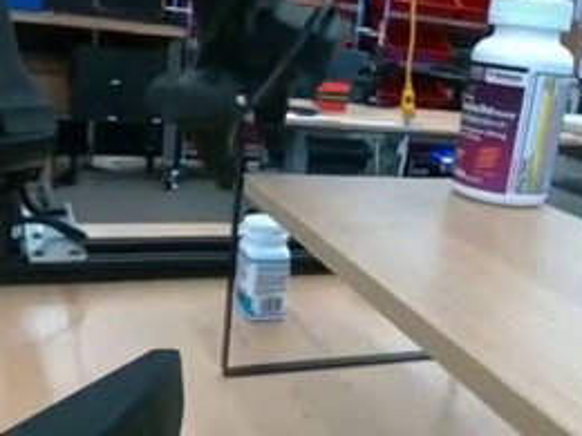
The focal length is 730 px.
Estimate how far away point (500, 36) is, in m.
0.462
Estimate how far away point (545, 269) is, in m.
0.348
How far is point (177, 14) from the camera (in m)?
3.634
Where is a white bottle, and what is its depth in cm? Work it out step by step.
Pixel: (518, 92)
Edges: (467, 90), (568, 109)
Size in the image = √((568 − 467)² + (109 − 90)²) = 103 px
Actual size ≈ 6.5 cm
Depth = focal length × actual size ÷ size in the image = 730 × 6.5 ÷ 103 = 46.1 cm
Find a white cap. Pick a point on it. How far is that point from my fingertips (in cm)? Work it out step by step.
Where the fingertips would meet: at (395, 373), depth ≈ 10.9 cm
White cap: at (518, 10), depth ≈ 44.9 cm
Forward = object depth − fingertip depth = 44.9 − 10.9 = 34.0 cm
Right of the fingertips ≈ 11.0 cm
Down from the fingertips ≈ -16.8 cm
Total distance = √(forward² + right² + down²) = √(34.0² + 11.0² + (-16.8)²) = 39.5 cm
